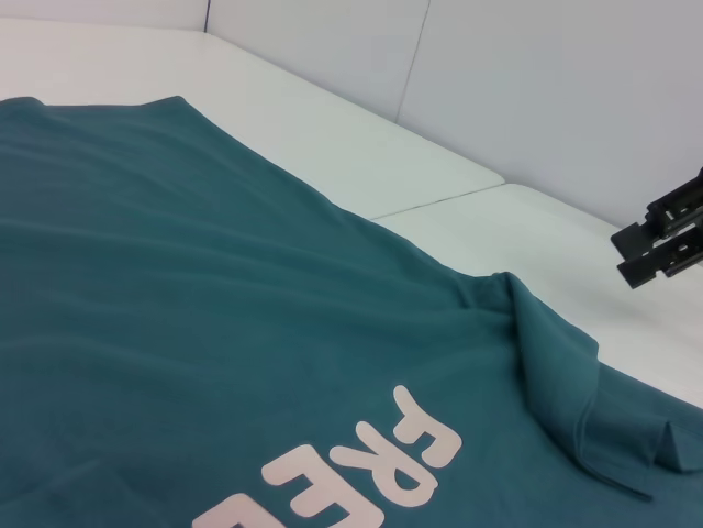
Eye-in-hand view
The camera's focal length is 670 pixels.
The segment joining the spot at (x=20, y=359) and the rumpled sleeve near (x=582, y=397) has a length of 30.7 cm.
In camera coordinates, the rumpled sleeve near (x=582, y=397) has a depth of 39.9 cm.
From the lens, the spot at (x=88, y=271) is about 40.5 cm away.
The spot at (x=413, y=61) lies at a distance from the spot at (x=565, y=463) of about 65.3 cm.
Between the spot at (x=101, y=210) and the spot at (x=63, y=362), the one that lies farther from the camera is the spot at (x=101, y=210).
